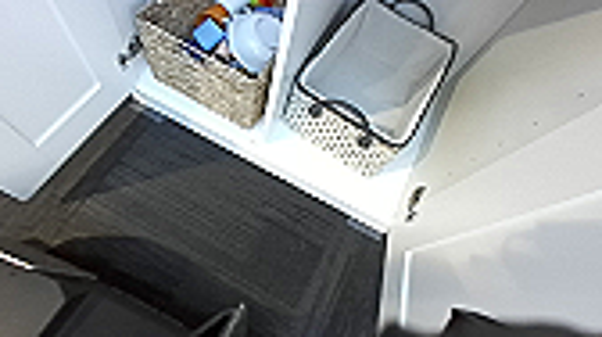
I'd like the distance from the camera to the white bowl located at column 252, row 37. about 77.4cm
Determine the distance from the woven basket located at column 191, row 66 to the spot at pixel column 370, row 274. about 68.3cm
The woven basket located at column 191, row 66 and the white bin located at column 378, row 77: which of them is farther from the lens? the white bin
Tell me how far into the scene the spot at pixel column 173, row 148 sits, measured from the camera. about 86.8cm
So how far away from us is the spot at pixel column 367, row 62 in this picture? about 87.3cm
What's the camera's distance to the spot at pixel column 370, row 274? about 83.1cm
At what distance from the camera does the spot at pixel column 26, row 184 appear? about 71.3cm
